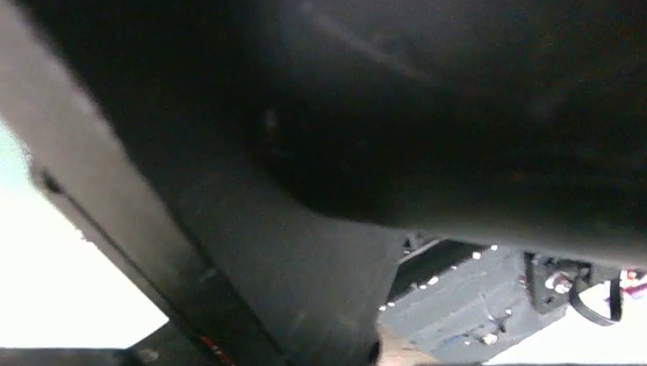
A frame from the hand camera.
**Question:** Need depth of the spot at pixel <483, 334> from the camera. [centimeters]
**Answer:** 30.9 cm.

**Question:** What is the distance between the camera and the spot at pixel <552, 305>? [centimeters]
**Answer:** 31.1 cm.

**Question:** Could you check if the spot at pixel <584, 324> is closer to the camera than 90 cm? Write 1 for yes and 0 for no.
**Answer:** 1

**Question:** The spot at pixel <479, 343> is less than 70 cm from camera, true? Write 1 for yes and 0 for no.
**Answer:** 1

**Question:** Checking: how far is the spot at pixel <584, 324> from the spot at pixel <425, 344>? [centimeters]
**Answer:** 14.9 cm.

